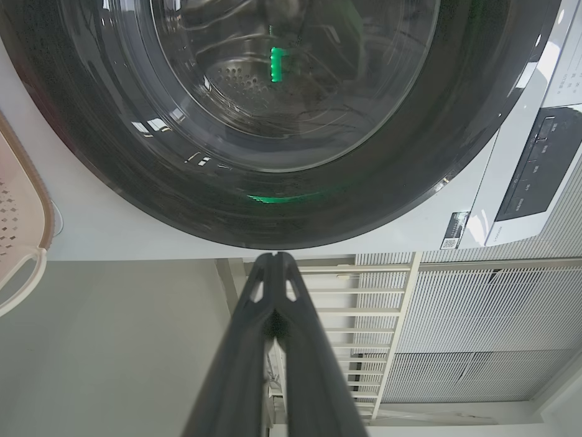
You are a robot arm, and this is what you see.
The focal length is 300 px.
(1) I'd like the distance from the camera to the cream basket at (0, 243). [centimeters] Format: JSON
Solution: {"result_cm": 39.4}
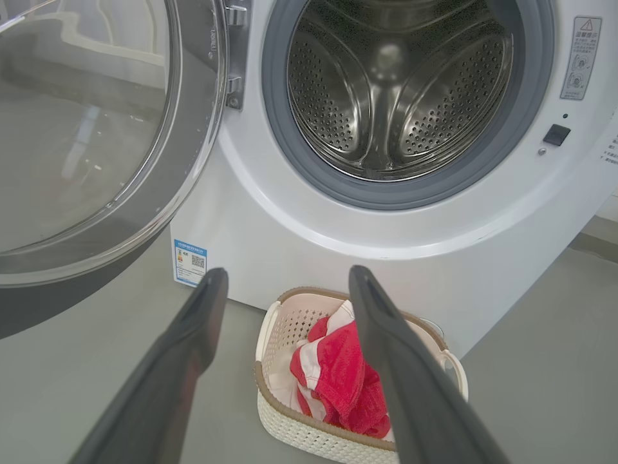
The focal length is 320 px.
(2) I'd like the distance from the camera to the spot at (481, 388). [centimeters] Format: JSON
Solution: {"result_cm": 66.0}
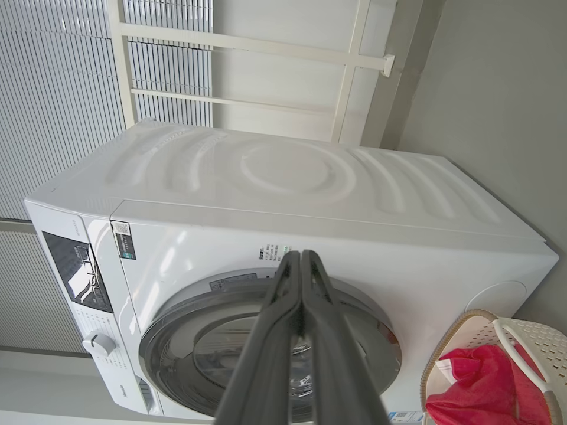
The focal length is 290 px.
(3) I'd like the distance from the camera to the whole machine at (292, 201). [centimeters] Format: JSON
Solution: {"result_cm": 48.0}
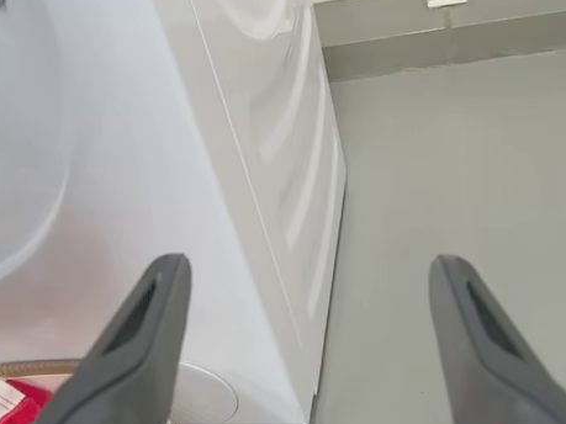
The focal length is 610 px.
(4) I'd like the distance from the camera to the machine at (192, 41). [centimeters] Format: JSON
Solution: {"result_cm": 38.7}
